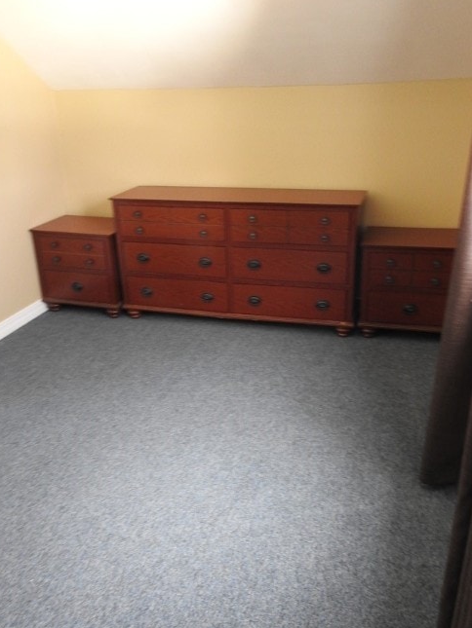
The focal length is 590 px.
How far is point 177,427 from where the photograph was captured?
2410mm

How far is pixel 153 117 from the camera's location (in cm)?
355

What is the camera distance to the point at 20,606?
161cm

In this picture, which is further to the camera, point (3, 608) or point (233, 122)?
point (233, 122)

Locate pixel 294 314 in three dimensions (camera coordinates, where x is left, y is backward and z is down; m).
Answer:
(-0.32, -3.25, 0.00)

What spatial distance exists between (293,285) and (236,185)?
771 millimetres

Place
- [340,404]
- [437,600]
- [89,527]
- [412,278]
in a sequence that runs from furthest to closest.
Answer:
[412,278] → [340,404] → [89,527] → [437,600]

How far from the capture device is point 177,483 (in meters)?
2.08

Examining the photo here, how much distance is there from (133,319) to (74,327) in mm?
339

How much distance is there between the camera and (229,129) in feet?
11.3

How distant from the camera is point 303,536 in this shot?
5.95 feet

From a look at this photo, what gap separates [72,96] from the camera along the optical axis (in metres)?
3.66

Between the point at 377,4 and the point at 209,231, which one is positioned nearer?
the point at 377,4

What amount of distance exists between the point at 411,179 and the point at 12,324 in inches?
93.7

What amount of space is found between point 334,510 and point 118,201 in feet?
6.97

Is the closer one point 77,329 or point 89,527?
point 89,527

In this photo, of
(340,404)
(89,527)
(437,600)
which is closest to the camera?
(437,600)

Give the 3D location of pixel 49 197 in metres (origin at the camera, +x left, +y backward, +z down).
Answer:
(1.16, -3.72, -0.73)

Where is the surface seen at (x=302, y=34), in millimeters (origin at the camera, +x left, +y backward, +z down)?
(-325, -2924, -1359)

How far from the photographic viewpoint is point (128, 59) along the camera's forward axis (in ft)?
10.8

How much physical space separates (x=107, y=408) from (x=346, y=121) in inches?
78.5

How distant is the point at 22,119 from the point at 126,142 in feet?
1.96

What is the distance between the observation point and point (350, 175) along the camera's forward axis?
11.0 ft
